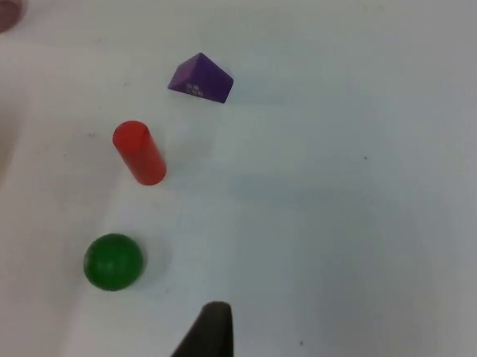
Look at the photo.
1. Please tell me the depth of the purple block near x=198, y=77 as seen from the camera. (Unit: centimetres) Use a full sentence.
The range from the camera to the purple block near x=198, y=77 is 45.8 centimetres.
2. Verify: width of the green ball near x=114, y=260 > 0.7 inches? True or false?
True.
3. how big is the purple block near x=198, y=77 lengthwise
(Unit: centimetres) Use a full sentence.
The longest side of the purple block near x=198, y=77 is approximately 5.6 centimetres.
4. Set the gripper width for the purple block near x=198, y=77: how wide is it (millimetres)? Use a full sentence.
The width across the purple block near x=198, y=77 works out to 36 millimetres.
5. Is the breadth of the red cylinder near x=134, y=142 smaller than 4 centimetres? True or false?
True.
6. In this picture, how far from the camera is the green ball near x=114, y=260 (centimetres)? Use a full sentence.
The camera is separated from the green ball near x=114, y=260 by 38.1 centimetres.
